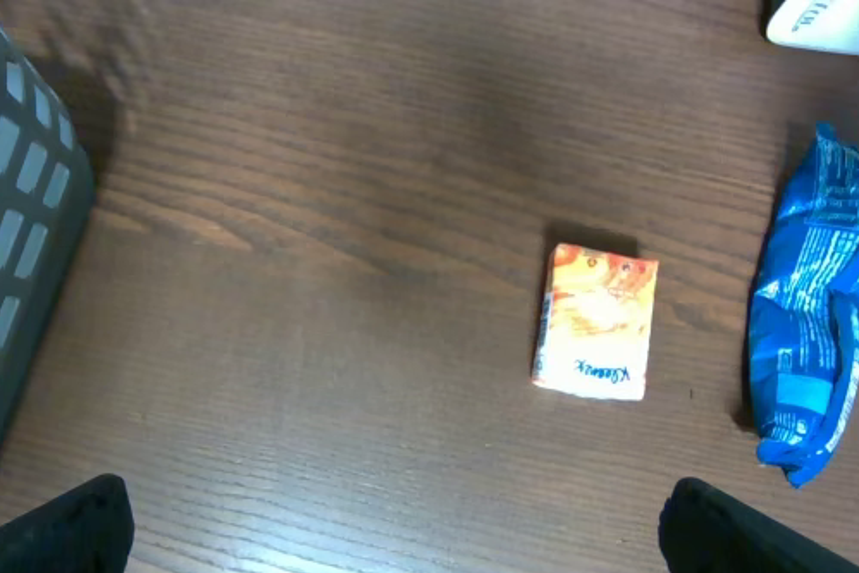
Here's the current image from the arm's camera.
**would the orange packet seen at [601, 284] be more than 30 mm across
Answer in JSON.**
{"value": true}

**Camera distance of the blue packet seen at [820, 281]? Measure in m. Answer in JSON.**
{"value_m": 0.299}

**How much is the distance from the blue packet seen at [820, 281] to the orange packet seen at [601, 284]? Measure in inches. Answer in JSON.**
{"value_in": 4.9}

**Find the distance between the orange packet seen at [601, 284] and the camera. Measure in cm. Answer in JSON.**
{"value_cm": 28.7}

